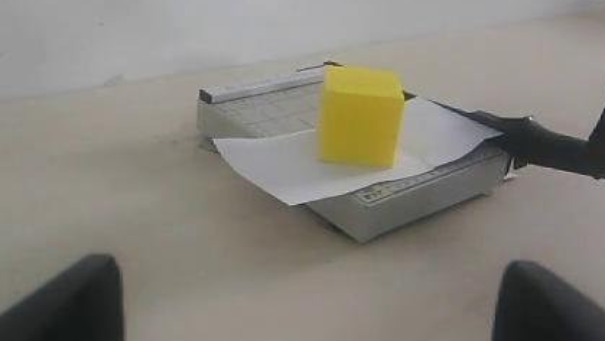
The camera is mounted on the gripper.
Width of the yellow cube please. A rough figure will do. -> Just about 7 centimeters.
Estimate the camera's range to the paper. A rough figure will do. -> Approximately 55 centimeters.
